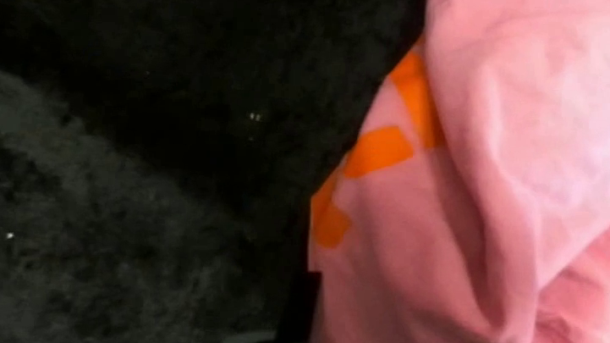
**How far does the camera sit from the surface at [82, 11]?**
Relative to the camera, the surface at [82, 11] sits at a depth of 9.4 in.

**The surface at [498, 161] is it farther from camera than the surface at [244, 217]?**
no

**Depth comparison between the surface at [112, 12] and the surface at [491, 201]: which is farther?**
Measured from the camera, the farther of the surface at [112, 12] and the surface at [491, 201] is the surface at [112, 12].

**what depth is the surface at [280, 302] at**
From where the picture was taken, the surface at [280, 302] is about 10.1 in away.

